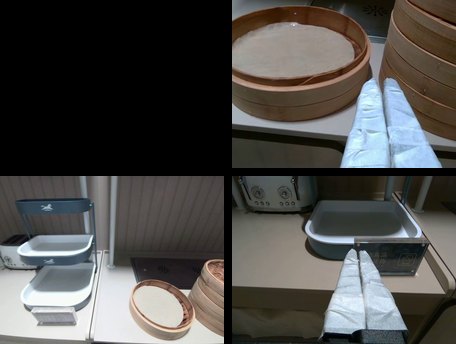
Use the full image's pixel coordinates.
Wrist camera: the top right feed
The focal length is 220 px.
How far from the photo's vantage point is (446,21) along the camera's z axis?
23.7cm

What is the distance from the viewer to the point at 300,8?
0.476 meters

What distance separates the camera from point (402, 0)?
0.943 ft

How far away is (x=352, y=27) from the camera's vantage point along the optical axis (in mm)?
438

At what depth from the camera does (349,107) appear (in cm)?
34.8

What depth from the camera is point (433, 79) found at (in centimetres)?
27.0

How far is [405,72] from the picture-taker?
0.303 m
